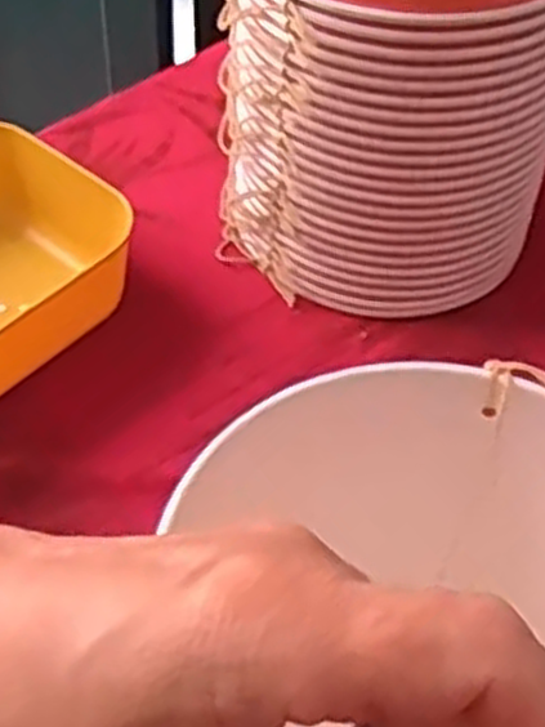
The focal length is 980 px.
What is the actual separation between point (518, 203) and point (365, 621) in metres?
0.37

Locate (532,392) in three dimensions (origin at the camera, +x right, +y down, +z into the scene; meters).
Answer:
(0.082, 0.008, 0.322)

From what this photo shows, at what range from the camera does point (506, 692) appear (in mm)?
182

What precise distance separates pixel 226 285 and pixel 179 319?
0.03m

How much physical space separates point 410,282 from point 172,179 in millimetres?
173

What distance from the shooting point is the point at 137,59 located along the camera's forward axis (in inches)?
28.53

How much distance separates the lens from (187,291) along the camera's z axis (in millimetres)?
537

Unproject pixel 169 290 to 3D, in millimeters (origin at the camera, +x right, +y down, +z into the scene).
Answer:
(-57, -41, 538)

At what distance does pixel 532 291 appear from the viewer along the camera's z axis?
533 millimetres

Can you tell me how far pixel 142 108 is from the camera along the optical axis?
644 mm

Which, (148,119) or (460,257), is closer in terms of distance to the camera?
(460,257)

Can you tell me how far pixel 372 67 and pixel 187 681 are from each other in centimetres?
30.8

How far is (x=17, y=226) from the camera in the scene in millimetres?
549

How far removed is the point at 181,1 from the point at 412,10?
38.1 centimetres

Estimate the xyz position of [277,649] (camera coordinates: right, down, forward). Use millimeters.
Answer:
(1, 49, 180)

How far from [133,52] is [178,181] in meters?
0.18

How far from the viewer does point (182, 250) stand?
0.56 m

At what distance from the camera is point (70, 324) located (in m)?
0.47

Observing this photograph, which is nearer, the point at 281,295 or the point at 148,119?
the point at 281,295

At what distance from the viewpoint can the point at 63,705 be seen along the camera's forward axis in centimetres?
19.0
